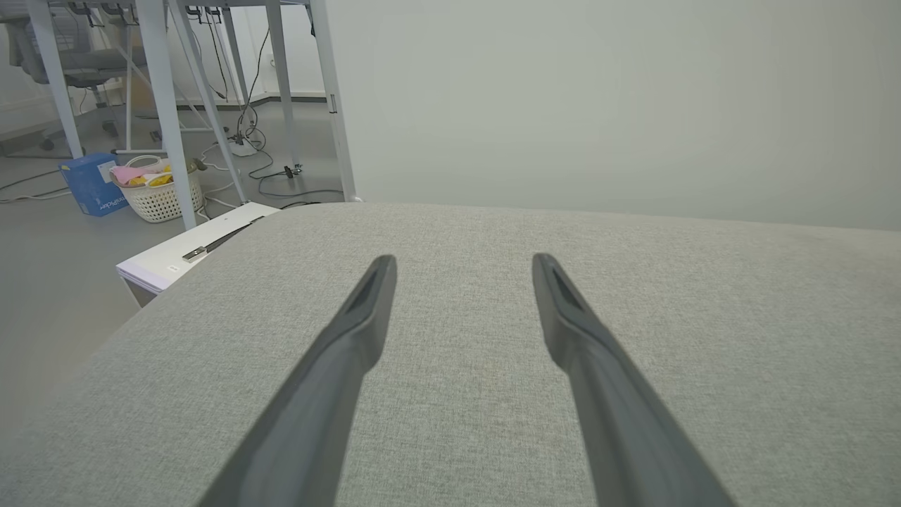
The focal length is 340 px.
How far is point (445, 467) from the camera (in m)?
0.187
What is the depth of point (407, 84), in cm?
61.8
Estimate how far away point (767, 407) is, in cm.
20.6
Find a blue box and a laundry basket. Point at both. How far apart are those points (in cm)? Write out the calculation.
Blue box: at (88, 184), depth ≈ 121.8 cm
Laundry basket: at (156, 190), depth ≈ 114.9 cm
Difference in the image plane ≈ 34.5 cm
Depth difference = 121.8 - 114.9 = 6.9 cm
Straight-line distance = √(difference in the image plane² + depth difference²) = √(34.5² + 6.9²) = 35.2 cm
